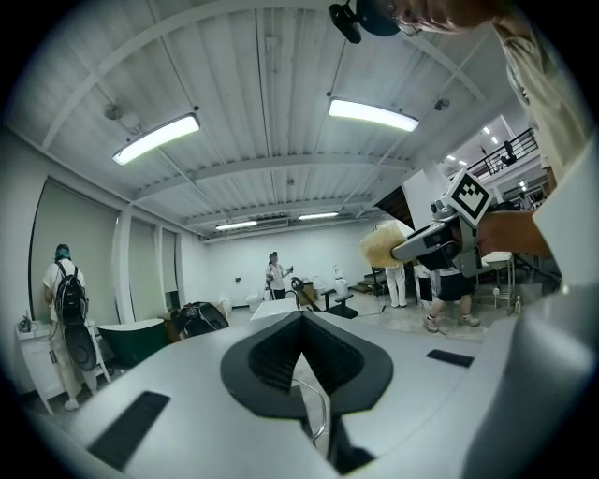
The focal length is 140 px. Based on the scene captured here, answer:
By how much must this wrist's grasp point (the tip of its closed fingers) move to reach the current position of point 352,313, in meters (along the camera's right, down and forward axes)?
(0.725, 0.946, 1.642)

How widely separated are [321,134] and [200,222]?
352.3cm

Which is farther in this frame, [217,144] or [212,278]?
[212,278]

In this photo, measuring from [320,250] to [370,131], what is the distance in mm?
3844

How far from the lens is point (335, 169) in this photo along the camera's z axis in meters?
2.562

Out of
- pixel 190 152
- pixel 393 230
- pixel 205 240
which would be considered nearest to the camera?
pixel 393 230

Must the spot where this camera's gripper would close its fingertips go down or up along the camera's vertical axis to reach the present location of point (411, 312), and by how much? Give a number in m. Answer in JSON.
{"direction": "down", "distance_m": 1.270}

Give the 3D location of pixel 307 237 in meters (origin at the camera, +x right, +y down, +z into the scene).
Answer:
(0.300, -0.143, 4.978)

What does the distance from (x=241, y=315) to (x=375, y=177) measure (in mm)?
5204

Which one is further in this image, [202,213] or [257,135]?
[202,213]

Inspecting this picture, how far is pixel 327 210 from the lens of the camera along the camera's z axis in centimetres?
438.5

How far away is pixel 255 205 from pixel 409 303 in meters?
4.306

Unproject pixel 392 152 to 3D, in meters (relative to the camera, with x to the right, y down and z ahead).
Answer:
(1.736, -1.659, 2.085)

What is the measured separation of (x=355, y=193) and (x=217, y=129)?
3.508m

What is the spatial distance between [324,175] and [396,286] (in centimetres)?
274.1

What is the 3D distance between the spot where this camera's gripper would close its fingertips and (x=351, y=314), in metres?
2.025

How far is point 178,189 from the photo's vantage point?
6.927 feet

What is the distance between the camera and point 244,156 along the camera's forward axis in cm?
188.5

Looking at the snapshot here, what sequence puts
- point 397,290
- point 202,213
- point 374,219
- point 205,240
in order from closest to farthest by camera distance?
point 397,290 → point 202,213 → point 205,240 → point 374,219

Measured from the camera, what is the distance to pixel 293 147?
1.882m

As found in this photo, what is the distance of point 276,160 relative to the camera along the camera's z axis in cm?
200.9

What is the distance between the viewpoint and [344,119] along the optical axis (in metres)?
1.450

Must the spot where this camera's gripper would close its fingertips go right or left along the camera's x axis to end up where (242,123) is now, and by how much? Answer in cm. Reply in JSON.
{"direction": "left", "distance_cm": 67.4}

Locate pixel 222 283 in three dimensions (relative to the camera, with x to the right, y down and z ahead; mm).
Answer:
(-2653, 1483, 4448)

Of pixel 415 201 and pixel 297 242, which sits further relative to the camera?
pixel 297 242

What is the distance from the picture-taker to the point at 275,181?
105.46 inches

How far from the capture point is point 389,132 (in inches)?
64.39
